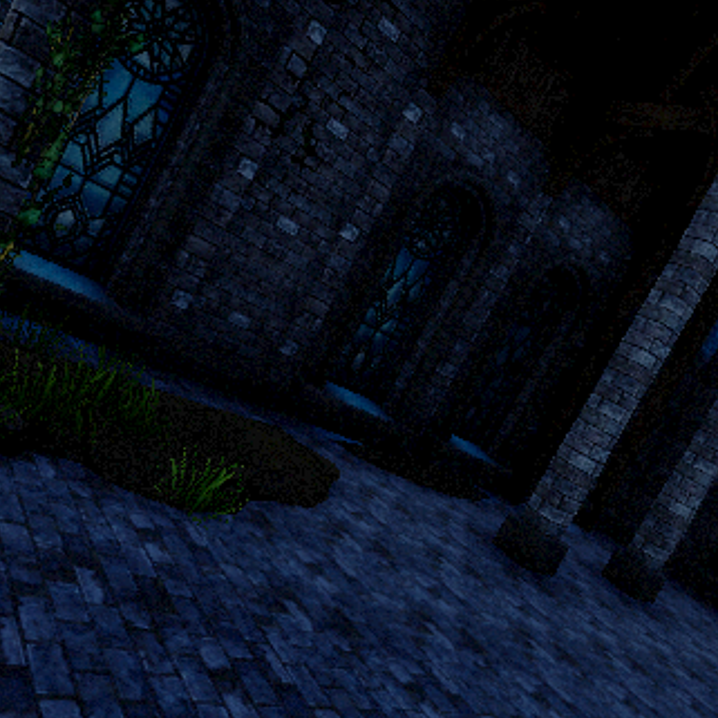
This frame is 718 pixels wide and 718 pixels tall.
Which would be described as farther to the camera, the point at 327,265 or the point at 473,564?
the point at 327,265

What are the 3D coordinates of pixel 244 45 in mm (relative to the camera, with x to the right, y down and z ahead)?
(-1345, -3745, 8966)

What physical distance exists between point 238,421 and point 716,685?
691 centimetres

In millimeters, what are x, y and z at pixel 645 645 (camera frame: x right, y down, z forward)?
(3708, 3708, 8838)

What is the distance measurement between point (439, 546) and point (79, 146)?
6522 mm

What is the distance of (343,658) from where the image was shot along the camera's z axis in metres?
4.64

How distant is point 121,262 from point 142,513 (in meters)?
4.87

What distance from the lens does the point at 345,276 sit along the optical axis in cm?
1097

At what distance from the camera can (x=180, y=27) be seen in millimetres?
9187

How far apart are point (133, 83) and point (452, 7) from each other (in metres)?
4.62

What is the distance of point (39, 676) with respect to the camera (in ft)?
10.4

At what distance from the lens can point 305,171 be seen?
10.2 meters

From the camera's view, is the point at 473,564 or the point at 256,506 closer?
the point at 256,506

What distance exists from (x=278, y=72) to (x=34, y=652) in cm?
796

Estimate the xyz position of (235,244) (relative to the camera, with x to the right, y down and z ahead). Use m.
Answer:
(-1.65, -1.53, 10.03)

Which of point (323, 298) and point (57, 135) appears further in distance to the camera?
point (323, 298)

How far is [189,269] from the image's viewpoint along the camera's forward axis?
974cm

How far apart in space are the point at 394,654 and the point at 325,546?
1.60 meters

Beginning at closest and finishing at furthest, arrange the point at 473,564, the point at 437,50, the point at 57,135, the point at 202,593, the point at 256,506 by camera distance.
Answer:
the point at 202,593 < the point at 57,135 < the point at 256,506 < the point at 473,564 < the point at 437,50

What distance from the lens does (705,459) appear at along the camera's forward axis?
11310mm

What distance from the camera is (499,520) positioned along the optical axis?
11985 mm

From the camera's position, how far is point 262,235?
10.2 m

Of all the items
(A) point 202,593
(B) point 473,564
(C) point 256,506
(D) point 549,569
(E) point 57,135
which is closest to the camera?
(A) point 202,593
